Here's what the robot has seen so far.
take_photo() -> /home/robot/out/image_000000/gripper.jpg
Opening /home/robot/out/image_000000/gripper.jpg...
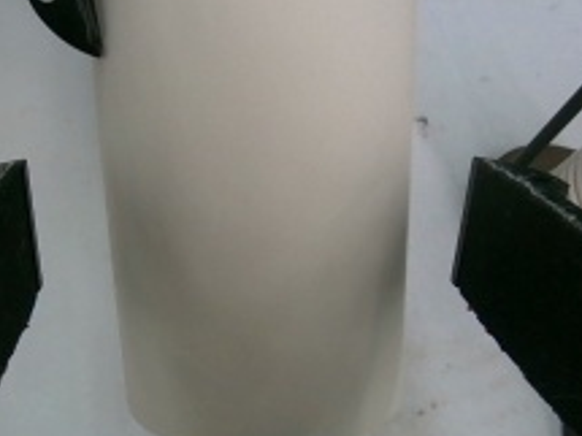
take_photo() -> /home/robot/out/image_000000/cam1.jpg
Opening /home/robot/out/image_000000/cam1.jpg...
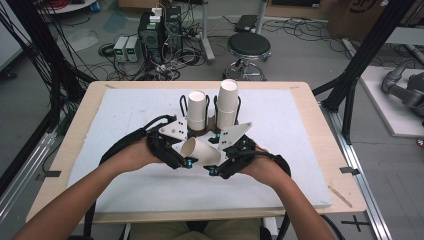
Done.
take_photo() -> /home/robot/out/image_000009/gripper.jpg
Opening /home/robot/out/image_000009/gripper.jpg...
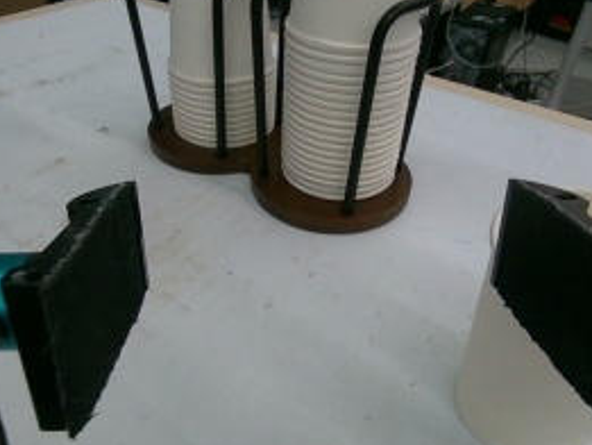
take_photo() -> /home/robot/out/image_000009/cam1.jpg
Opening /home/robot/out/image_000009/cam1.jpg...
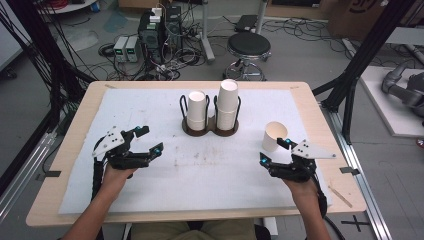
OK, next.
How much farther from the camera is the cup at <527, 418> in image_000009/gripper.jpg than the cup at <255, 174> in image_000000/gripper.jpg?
8.7cm
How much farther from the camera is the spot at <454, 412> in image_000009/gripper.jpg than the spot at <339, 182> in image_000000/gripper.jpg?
11.7cm
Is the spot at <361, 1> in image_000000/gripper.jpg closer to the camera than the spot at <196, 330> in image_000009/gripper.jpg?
yes
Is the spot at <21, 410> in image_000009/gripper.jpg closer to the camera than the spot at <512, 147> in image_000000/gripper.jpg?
yes
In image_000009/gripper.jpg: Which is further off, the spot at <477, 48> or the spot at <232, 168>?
the spot at <477, 48>
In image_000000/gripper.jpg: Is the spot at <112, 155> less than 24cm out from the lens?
yes
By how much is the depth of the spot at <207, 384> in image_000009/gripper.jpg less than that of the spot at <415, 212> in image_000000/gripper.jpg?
7.5cm
